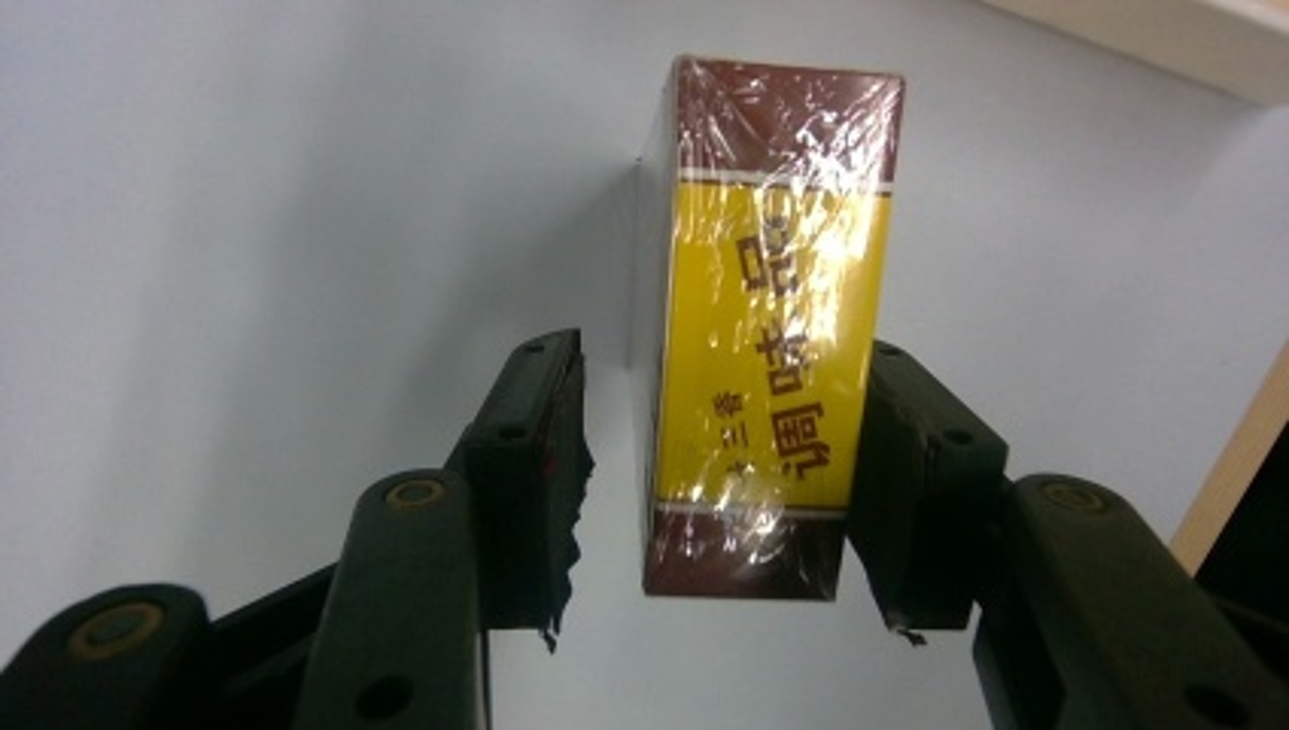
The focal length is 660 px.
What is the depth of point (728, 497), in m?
0.07
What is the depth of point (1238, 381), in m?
0.20
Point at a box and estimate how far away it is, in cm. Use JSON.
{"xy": [767, 162], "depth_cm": 6.6}
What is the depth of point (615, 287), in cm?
19.0
